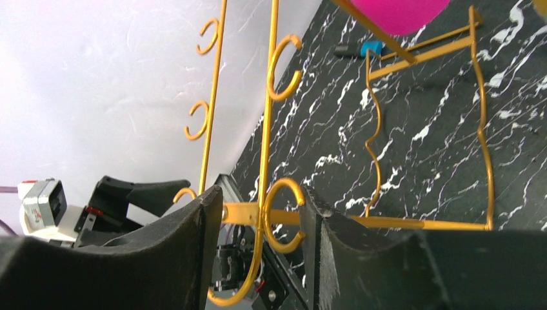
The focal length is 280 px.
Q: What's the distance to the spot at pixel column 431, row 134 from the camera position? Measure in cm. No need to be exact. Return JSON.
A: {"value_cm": 41}
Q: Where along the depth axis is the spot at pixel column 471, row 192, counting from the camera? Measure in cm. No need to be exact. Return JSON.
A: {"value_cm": 36}
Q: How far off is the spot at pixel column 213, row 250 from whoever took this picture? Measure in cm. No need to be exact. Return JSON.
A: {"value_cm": 12}
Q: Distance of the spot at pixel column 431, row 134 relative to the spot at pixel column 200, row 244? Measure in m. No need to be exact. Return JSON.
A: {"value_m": 0.41}
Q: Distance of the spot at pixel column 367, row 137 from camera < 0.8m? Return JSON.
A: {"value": true}
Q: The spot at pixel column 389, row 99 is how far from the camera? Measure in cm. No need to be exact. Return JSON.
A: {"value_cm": 47}
